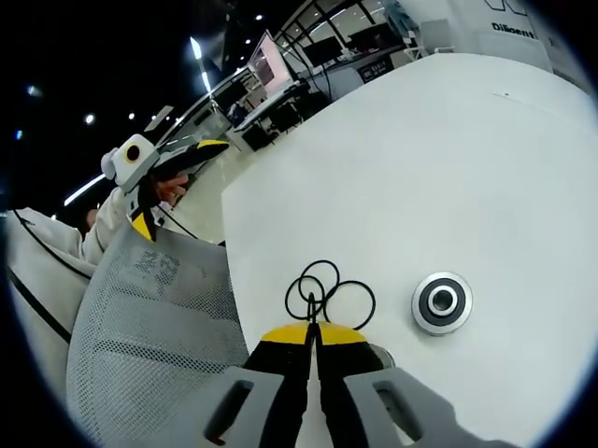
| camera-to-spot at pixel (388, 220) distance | 17.5 cm. |
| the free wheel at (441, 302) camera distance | 9.3 cm. |
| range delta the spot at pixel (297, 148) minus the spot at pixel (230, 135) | -300.3 cm. |
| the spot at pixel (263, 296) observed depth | 20.3 cm. |
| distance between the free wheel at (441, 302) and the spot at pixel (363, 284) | 6.7 cm. |
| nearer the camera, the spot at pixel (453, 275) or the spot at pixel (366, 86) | The spot at pixel (453, 275). |
